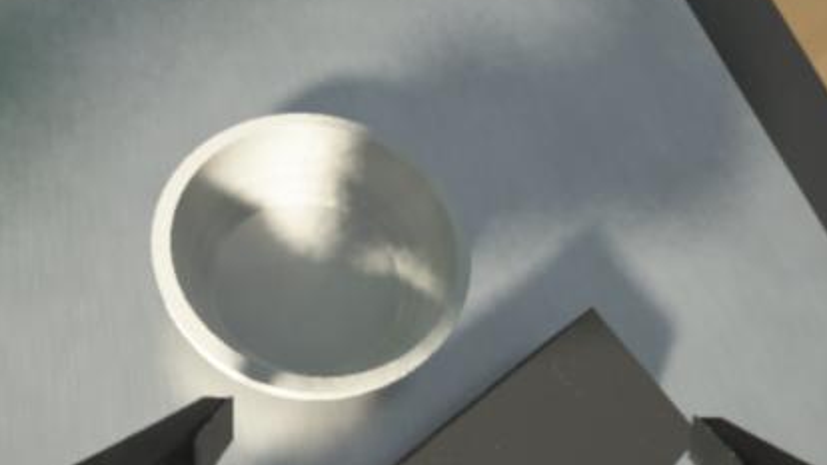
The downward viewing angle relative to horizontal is 56 degrees.
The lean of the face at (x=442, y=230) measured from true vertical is 10 degrees.
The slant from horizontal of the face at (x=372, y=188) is 67 degrees.
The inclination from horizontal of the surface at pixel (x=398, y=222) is 63 degrees.
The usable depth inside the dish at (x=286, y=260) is 31 mm.
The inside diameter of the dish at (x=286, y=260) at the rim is 86 mm.
